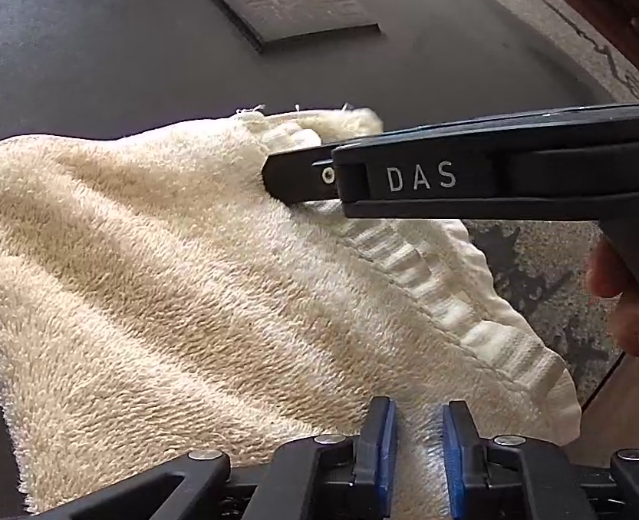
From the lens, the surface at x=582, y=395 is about 21 centimetres away.
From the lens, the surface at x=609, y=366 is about 23 centimetres away.
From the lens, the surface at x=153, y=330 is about 14 centimetres away.
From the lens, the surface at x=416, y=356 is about 16 centimetres away.
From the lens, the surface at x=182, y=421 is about 13 centimetres away.
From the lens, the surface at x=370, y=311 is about 17 centimetres away.
